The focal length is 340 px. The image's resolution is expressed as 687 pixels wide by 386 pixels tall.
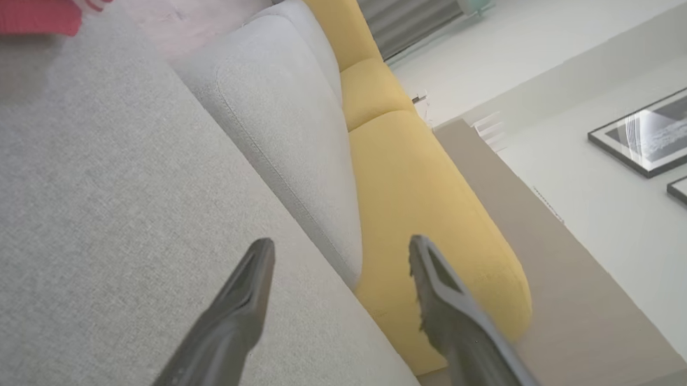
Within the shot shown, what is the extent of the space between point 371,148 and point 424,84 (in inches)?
55.43

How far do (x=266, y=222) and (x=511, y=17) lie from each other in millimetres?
3180

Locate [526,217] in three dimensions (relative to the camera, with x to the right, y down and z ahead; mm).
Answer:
(631, 86, 1175)

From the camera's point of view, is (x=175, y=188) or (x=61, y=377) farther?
(x=175, y=188)

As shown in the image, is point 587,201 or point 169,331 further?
point 587,201

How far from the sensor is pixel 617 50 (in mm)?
1838

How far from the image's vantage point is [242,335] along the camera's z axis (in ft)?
0.244

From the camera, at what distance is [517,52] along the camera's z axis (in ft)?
7.306

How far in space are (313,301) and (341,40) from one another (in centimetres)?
267.6

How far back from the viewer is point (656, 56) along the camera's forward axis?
185.7 cm

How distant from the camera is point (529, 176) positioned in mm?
1716

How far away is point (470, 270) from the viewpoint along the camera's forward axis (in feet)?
2.469

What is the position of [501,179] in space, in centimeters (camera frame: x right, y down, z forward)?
(64.0, -5.4, 139.0)

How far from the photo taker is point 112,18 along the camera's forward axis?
31.2 centimetres

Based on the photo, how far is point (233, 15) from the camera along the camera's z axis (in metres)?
2.036

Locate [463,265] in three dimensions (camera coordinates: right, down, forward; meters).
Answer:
(0.270, 0.163, 0.760)

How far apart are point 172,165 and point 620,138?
6.361ft

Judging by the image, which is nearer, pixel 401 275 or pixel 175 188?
pixel 175 188

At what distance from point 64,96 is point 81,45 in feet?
0.207

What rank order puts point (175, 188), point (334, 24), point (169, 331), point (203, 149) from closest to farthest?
1. point (169, 331)
2. point (175, 188)
3. point (203, 149)
4. point (334, 24)

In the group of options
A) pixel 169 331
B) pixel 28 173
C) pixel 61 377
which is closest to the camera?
pixel 61 377

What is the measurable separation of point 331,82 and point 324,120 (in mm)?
887

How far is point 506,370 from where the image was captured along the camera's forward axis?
0.060 metres
